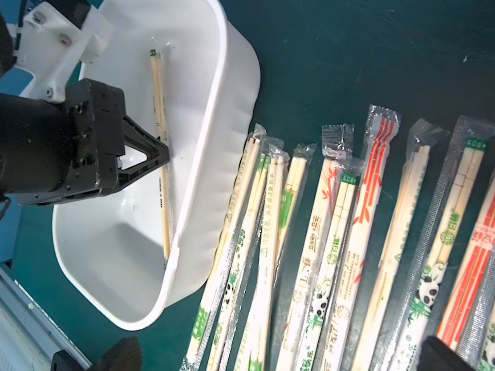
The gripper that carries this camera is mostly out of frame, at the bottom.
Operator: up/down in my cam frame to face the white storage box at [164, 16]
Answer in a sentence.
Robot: For the jaws to point directly at the white storage box at [164, 16], the camera frame direction is up.
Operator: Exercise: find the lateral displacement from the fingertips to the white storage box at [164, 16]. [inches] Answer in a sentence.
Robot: I need to move sideways to line up with the white storage box at [164, 16], and the move is 3.9 inches left.
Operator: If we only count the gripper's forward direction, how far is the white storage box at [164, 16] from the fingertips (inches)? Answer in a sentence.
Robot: Ignoring sideways offset, the white storage box at [164, 16] is ahead of the fingertips along the gripper's pointing direction by 9.5 inches.
